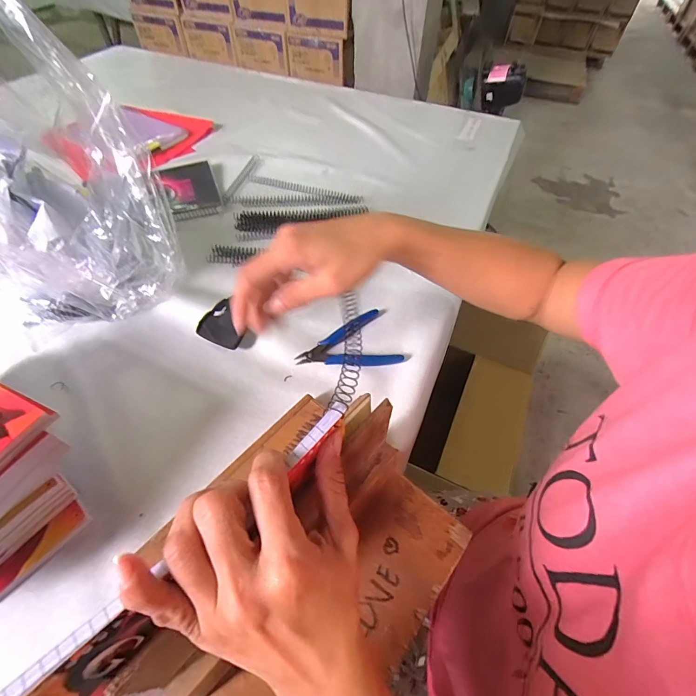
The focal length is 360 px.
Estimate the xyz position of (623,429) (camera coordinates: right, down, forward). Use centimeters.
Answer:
(18.0, 5.3, 23.7)

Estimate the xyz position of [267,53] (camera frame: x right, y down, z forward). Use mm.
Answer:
(-338, -1240, 1529)

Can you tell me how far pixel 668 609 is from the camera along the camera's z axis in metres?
0.178

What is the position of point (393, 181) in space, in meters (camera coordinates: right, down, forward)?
(0.086, -0.314, 0.684)

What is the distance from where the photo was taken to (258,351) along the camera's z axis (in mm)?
438

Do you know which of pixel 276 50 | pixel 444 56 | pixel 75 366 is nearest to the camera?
pixel 75 366

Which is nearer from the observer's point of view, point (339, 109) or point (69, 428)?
point (69, 428)

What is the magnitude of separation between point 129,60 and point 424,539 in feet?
4.402

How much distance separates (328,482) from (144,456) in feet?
0.838

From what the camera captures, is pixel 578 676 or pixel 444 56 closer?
pixel 578 676

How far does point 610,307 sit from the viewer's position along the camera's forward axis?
279mm

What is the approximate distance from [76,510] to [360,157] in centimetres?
70.6

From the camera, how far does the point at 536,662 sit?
22.6 cm

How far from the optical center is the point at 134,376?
0.423 m

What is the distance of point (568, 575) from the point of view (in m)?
0.244

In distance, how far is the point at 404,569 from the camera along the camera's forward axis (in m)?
0.290

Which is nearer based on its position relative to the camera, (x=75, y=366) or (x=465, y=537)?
(x=465, y=537)

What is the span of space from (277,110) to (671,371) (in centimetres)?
93.8

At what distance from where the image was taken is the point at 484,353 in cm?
106.7

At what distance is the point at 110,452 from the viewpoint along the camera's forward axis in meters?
0.366

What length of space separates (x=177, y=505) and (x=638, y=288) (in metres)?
0.417

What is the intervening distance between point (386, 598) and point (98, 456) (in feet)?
0.996

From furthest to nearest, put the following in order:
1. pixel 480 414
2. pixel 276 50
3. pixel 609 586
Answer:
pixel 276 50 → pixel 480 414 → pixel 609 586
